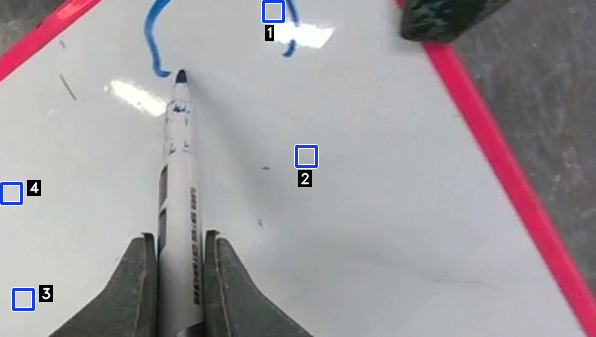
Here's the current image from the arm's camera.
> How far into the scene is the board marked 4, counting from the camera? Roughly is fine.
about 0.20 m
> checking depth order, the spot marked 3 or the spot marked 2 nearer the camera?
the spot marked 2
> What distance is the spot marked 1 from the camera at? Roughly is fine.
about 0.17 m
